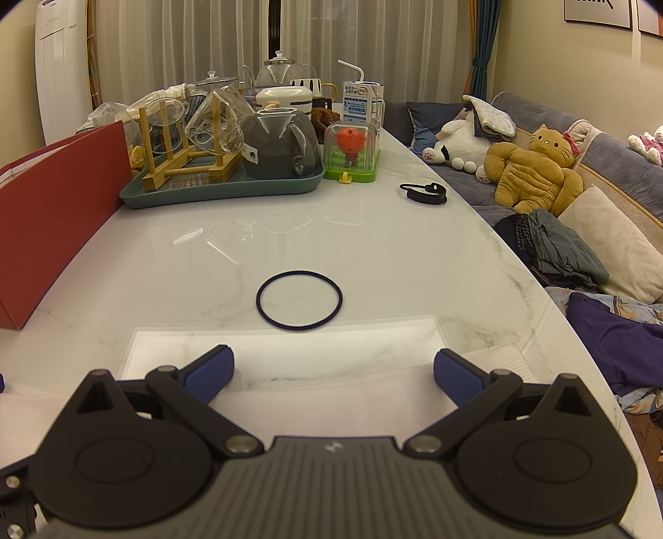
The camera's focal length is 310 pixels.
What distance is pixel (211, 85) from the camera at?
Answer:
About 65.6 cm
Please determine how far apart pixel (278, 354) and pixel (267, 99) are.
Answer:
About 41.7 cm
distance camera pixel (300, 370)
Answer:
About 15.5 cm
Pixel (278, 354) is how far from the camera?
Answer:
About 16.2 cm
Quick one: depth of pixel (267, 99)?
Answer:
About 41.0 cm
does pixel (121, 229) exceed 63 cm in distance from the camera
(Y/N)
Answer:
N
